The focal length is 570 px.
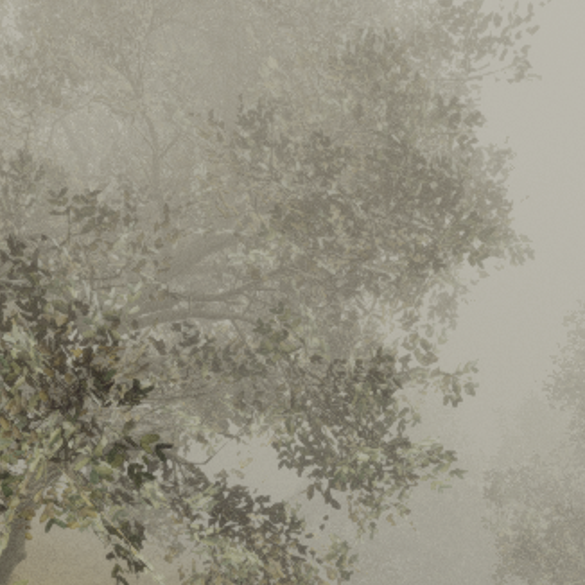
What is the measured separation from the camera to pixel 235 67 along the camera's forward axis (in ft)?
43.4

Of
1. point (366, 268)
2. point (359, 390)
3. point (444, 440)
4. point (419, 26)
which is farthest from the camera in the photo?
point (444, 440)

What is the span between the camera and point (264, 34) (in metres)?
11.8

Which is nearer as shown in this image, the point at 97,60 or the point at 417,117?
the point at 417,117

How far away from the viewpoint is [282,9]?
1089 centimetres

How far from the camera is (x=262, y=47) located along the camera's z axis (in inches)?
460

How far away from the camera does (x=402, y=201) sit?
327 inches

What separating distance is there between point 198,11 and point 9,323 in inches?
358

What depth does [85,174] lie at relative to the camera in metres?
16.9

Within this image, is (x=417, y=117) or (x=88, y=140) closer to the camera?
(x=417, y=117)

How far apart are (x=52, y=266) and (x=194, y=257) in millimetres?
3244

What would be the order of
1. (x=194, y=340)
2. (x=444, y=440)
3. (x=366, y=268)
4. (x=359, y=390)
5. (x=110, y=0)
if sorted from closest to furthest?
(x=359, y=390)
(x=194, y=340)
(x=366, y=268)
(x=110, y=0)
(x=444, y=440)

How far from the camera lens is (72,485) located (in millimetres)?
5950

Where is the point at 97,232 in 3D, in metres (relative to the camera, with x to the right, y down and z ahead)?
(-2.54, -0.76, 8.20)

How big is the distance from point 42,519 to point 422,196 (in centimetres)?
595

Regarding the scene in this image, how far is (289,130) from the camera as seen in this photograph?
32.8 ft

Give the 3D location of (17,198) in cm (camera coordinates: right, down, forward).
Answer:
(-410, -137, 948)

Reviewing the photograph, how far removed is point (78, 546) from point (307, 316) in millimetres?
15472

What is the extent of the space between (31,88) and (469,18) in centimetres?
778

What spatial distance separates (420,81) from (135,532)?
24.7 ft

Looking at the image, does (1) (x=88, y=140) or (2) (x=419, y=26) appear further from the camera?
(1) (x=88, y=140)
